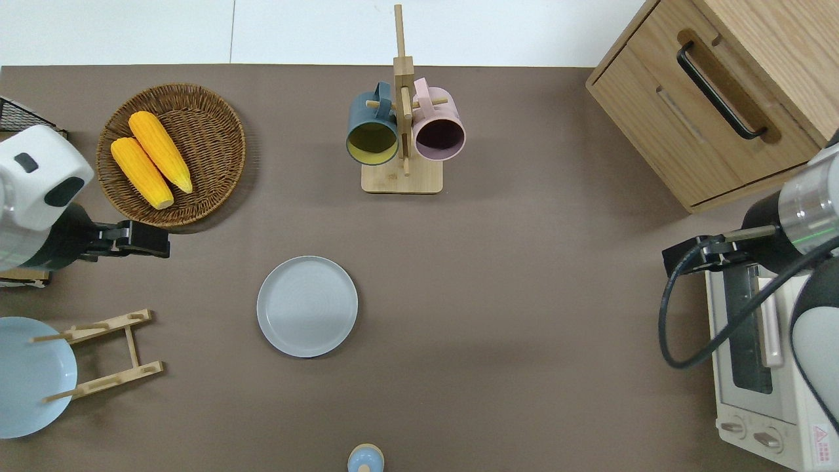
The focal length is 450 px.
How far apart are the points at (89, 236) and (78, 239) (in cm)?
1.3
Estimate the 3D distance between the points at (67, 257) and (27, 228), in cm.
7.0
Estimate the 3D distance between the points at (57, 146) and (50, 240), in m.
0.086
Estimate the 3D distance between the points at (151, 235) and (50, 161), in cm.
13.2
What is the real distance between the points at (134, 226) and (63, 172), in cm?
10.0
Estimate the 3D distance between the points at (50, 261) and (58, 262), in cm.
0.8
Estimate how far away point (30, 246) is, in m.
0.385
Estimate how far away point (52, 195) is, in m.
0.380
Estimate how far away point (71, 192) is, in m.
0.395
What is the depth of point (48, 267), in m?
0.436
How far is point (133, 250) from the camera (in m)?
0.507
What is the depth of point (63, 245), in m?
0.424
